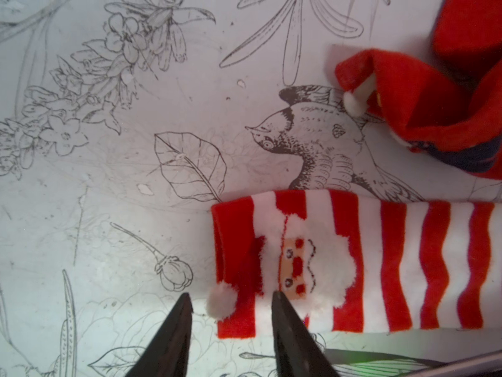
(1) If you had to nudge the Santa-faced snowflake sock at (374, 266) out of the gripper's reach, which direction, left or right, in the camera frame would you nudge it?
Solution: right
(2) Which way should the gripper move sideways to bump into the Santa-faced snowflake sock at (374, 266), left or right, from the camera's view?
Solution: right
(3) If you push the red fabric at (441, 102) toward the centre of the photo, on which side of it are you, left or right?
Solution: right
(4) If this photo were printed as a transparency, would the red fabric at (441, 102) appear on the right or left when viewed face-down?
Solution: left
